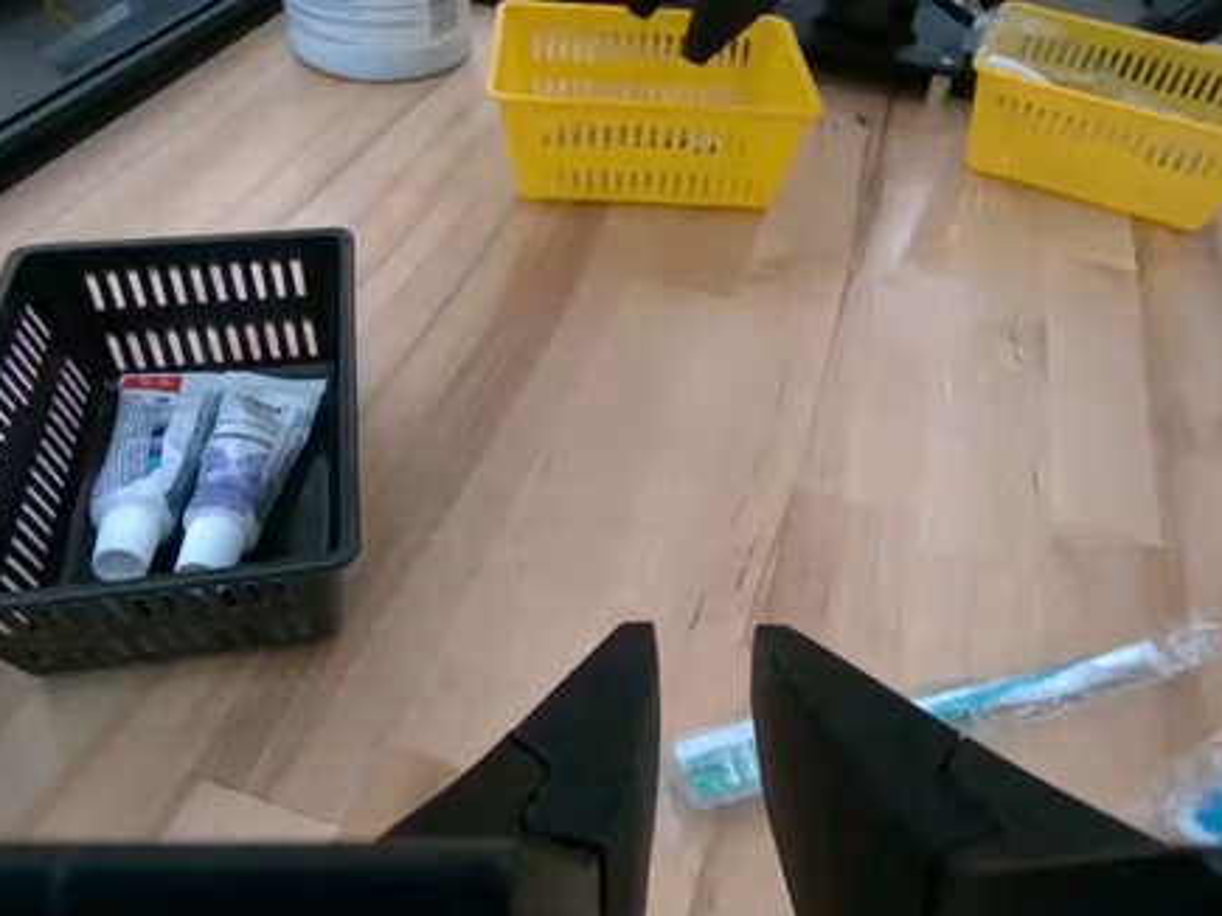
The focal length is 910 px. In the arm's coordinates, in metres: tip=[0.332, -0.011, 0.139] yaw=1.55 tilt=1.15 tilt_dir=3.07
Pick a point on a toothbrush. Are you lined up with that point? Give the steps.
Toothbrush: pixel (1040, 681)
Going straight down, the gripper lands: below the image
Offset right in the image ≈ 0.132 m
Offset up in the image ≈ 0.100 m
Image right, in the arm's axes = (cos(yaw), sin(yaw)) = (cos(1.55), sin(1.55)) = (0.021, 1.000)
Image up, in the arm's axes = (-sin(yaw), cos(yaw)) = (-1.000, 0.021)
Move = offset right × image right + offset up × image up = 0.132 × (0.021, 1.000) + 0.100 × (-1.000, 0.021) = (-0.097, 0.134) m
New position = tip + move = (0.332, -0.011) + (-0.097, 0.134) = (0.235, 0.123) m
Length of the move = √((-0.097)² + 0.134²) = 0.165 m
Lined up (within 0.02 m)? 0.165 ≥ 0.02, so no
